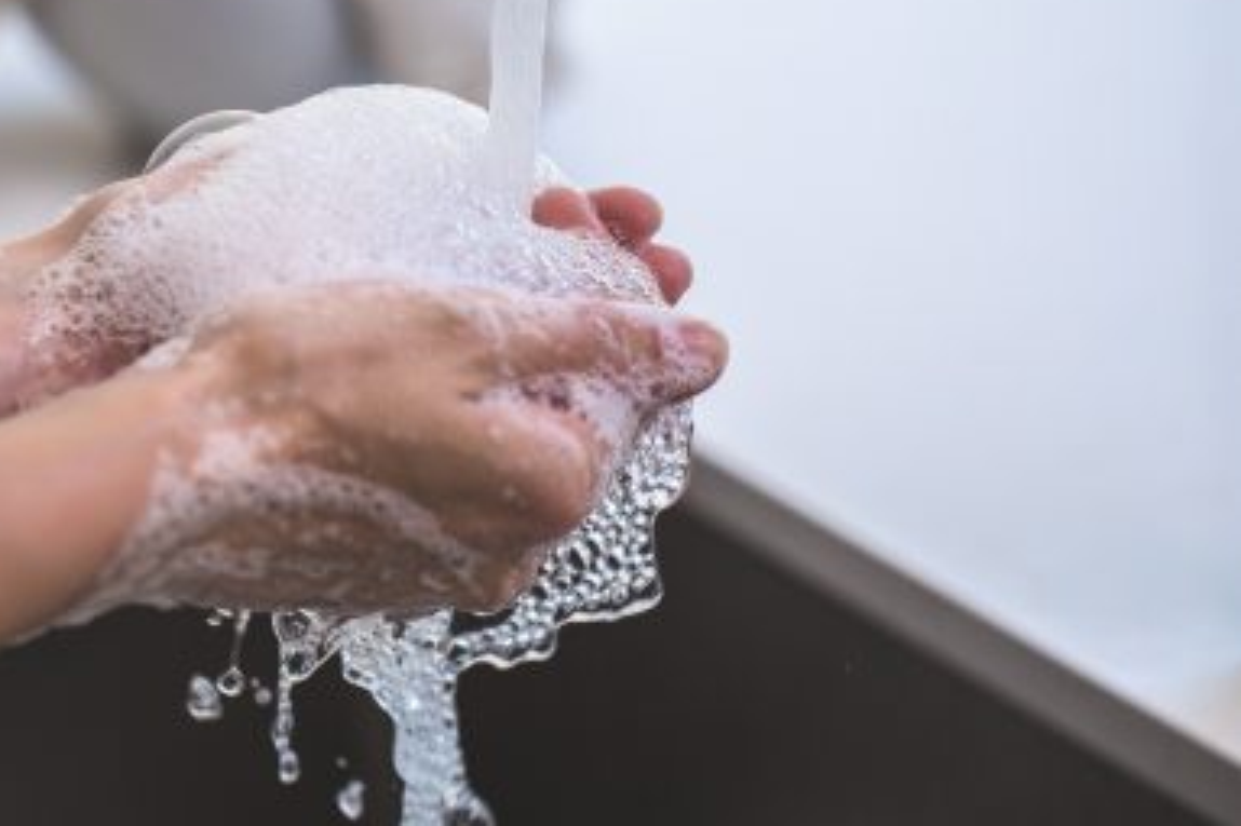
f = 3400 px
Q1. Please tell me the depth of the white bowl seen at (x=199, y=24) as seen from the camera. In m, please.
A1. 1.47m

